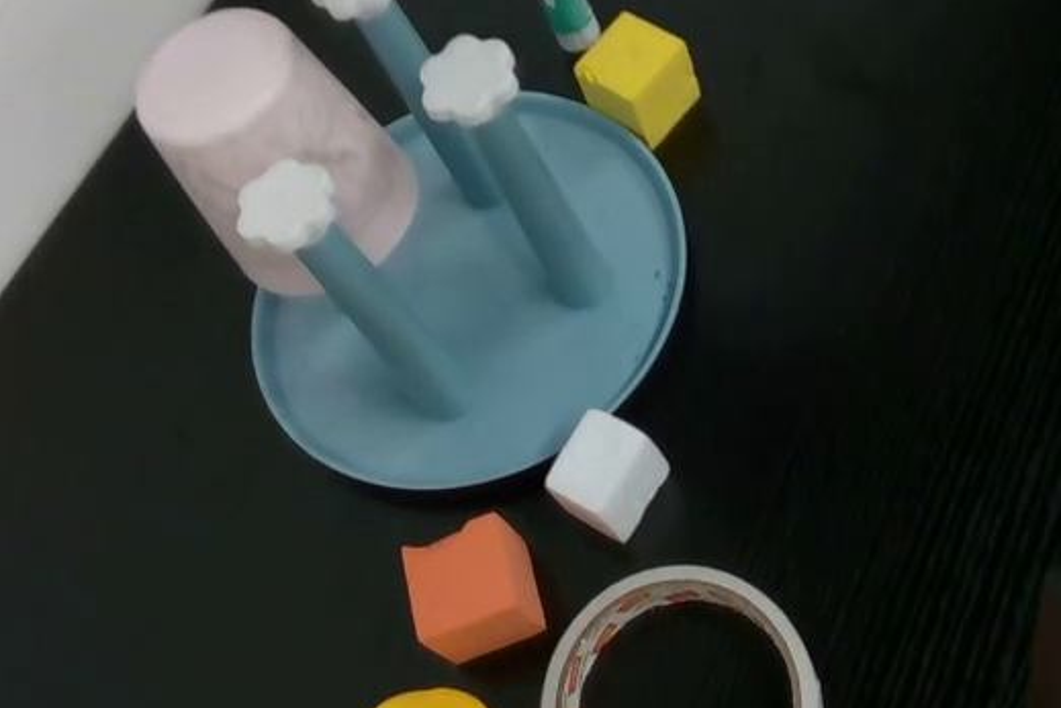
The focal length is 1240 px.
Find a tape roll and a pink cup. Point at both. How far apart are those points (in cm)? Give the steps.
Tape roll: pixel (677, 584), depth: about 43.4 cm
Pink cup: pixel (232, 99), depth: about 41.6 cm
Gap across the image: about 22.2 cm
Depth gap = 43.4 - 41.6 = 1.8 cm
Total distance = sqrt(gap across the image^2 + depth gap^2) = sqrt(22.2^2 + 1.8^2) = 22.3 cm
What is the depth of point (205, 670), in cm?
46.8
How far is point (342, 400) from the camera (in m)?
0.515
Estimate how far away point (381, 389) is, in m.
0.514
